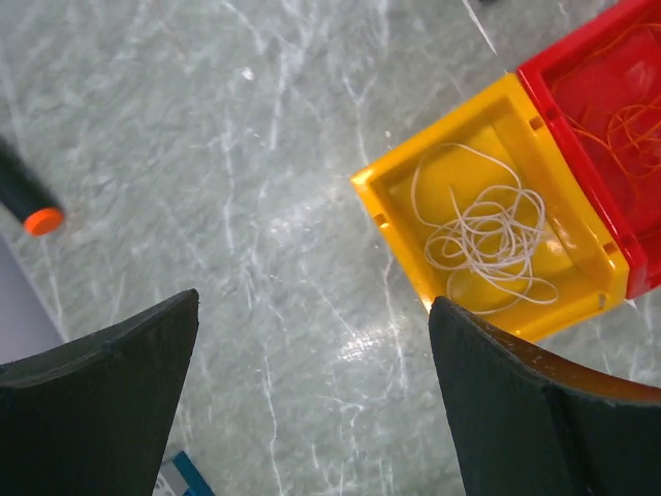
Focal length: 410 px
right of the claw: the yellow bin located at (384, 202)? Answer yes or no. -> yes
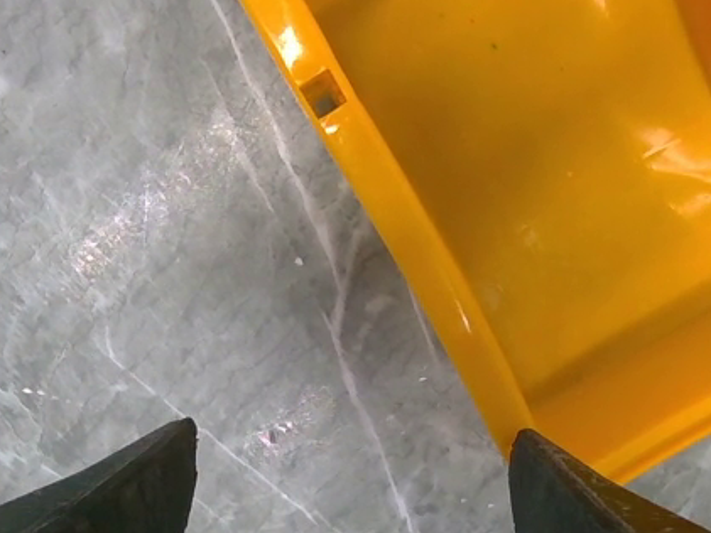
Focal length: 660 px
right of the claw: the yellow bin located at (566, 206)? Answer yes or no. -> yes
